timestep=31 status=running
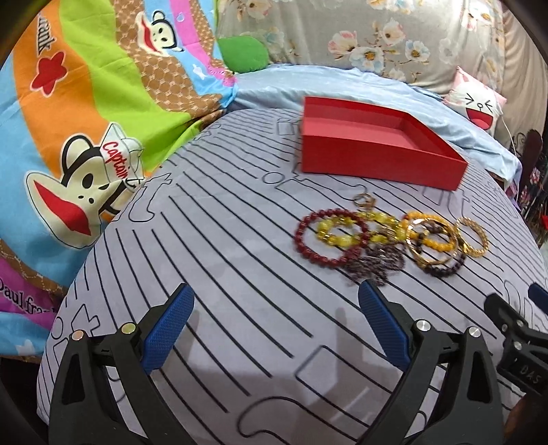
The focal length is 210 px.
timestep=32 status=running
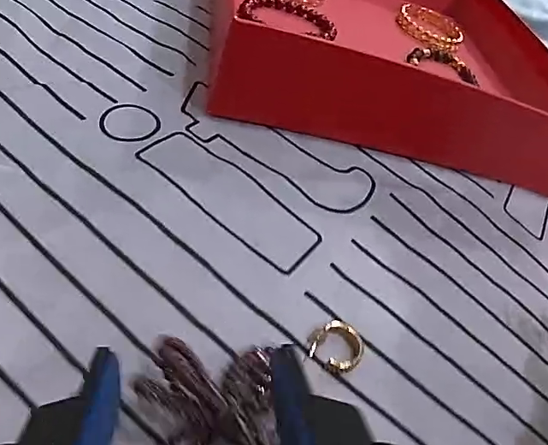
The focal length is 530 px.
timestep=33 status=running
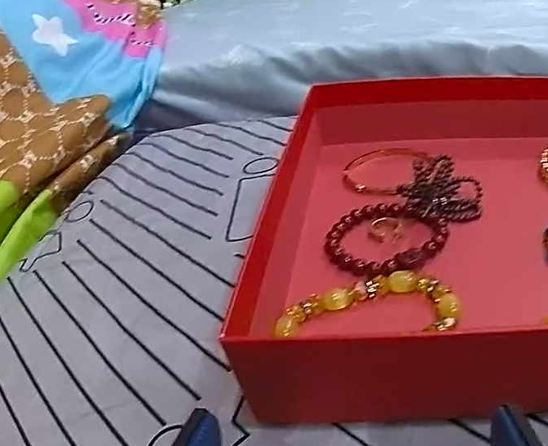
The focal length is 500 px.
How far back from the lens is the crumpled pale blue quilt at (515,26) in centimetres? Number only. 49.0
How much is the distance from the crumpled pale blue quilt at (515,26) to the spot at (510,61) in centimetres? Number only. 8.9
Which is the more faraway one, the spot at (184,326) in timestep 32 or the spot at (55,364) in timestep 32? spot at (184,326) in timestep 32
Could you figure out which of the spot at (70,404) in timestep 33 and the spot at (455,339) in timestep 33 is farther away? spot at (70,404) in timestep 33
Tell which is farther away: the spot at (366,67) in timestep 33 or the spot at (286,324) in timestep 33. spot at (366,67) in timestep 33
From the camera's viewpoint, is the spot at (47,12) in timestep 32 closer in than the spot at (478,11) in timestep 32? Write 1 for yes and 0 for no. 1
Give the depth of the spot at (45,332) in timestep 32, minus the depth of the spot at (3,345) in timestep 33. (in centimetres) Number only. -11.3
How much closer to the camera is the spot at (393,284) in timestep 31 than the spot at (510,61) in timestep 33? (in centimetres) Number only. 29.5
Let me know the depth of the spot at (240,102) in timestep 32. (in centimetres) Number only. 22.7
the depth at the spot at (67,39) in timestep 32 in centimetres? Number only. 24.0
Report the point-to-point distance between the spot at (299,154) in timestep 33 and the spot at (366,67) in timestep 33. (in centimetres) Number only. 22.6
